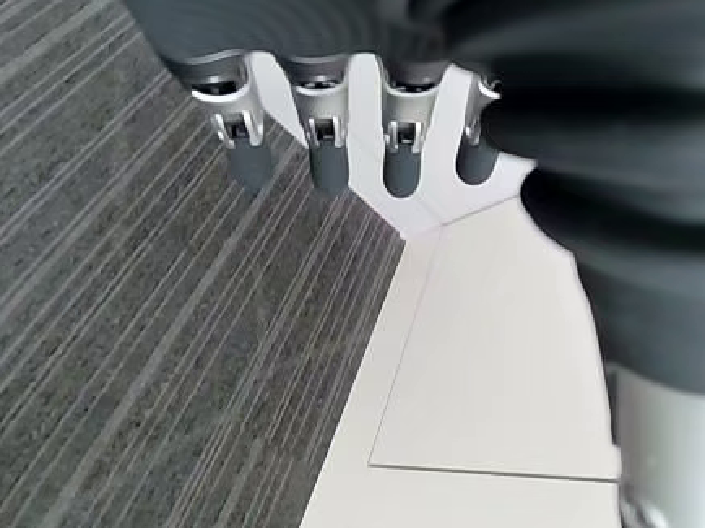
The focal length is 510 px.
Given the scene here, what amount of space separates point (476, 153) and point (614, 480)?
0.37m

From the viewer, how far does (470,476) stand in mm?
503

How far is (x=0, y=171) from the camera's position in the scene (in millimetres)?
553

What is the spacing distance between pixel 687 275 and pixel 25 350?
0.60 metres

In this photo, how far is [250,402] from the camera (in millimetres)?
659

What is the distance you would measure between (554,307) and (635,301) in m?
0.52

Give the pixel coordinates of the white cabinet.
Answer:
(497,359)

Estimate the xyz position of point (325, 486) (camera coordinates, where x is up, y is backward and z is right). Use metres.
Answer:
(-0.283, -0.670, -0.033)

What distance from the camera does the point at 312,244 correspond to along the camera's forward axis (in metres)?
0.77

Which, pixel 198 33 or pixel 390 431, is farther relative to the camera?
pixel 390 431

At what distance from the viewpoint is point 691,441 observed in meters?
0.06

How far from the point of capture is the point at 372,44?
0.250 feet

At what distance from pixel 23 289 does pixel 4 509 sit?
20.0cm

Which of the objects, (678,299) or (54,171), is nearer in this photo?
(678,299)

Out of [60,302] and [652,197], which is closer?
[652,197]

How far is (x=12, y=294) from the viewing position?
0.54 meters

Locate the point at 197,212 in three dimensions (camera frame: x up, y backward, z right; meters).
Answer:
(0.067, -0.670, -0.196)

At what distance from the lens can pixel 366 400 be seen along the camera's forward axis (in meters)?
0.71
